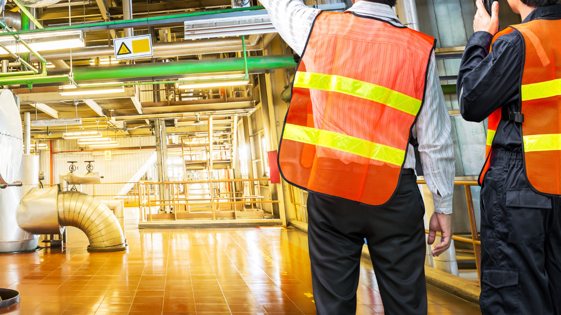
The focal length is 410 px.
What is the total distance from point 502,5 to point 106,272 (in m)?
8.38

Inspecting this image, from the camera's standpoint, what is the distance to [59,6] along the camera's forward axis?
30.3 feet

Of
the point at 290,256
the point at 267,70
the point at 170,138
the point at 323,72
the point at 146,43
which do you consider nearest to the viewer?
the point at 323,72

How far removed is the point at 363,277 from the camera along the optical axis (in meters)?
5.75

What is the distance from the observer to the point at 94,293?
4.90m

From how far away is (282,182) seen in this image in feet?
39.3

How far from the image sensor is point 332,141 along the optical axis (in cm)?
162

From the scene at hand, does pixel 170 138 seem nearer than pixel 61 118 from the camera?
No

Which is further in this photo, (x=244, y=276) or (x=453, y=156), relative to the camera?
(x=244, y=276)

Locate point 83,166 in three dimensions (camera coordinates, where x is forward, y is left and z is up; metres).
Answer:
(23.75, 12.05, -0.59)

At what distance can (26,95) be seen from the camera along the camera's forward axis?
10.3 metres

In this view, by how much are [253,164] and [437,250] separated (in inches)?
569

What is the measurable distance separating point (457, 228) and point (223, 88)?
11910 mm

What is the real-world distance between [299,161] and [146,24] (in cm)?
418

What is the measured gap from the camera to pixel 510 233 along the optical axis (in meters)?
1.91

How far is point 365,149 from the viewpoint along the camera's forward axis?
5.27 feet

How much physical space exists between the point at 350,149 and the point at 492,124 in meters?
0.89

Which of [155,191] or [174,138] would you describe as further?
[174,138]

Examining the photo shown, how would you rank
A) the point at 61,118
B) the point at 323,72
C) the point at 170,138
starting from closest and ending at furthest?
the point at 323,72, the point at 61,118, the point at 170,138

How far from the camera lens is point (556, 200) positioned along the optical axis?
75.1 inches

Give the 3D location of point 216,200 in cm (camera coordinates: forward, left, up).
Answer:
(1420, 229, -147)

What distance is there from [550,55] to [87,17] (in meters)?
11.3

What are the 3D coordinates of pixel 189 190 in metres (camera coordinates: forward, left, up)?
(28.55, 6.48, -2.25)
